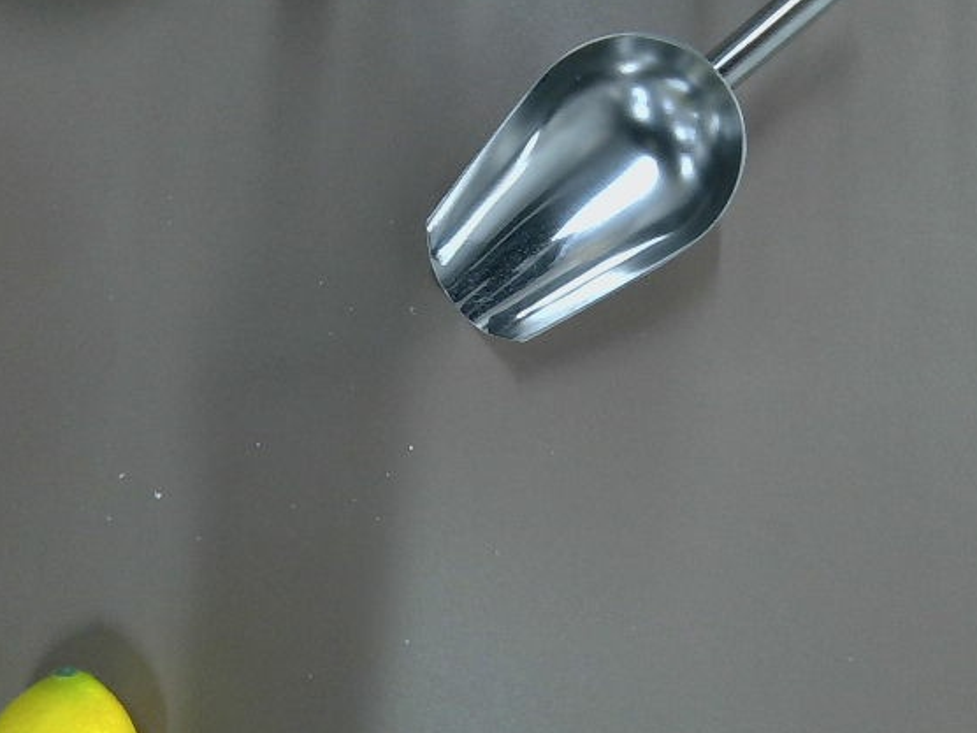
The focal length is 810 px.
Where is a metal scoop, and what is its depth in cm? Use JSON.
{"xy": [612, 167], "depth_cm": 34.9}
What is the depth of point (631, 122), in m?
0.35
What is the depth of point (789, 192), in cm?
37.4
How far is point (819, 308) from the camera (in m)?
0.37
